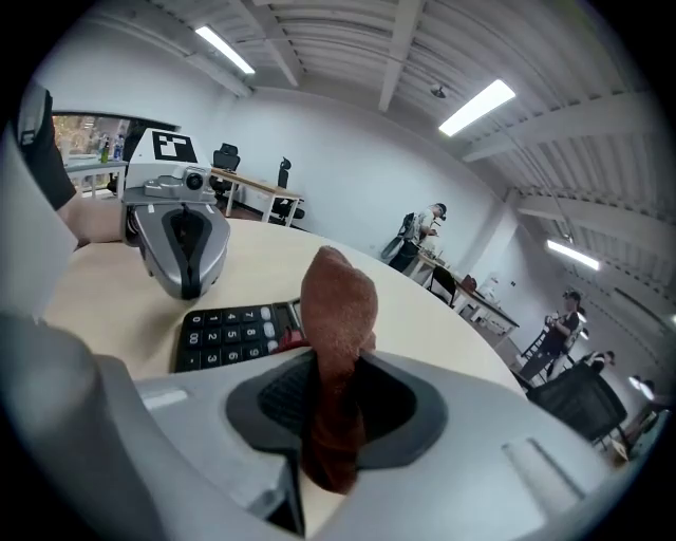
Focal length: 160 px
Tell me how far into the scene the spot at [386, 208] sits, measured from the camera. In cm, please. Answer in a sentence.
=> Relative to the camera, the spot at [386, 208] sits at a depth of 285 cm.
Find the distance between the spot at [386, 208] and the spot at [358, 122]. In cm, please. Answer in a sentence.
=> The 3D distance between the spot at [386, 208] and the spot at [358, 122] comes to 172 cm.
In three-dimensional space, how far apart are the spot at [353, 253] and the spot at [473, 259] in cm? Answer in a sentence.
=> The 3D distance between the spot at [353, 253] and the spot at [473, 259] comes to 363 cm.
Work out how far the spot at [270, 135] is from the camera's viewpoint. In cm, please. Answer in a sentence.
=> The distance from the camera to the spot at [270, 135] is 251 cm.
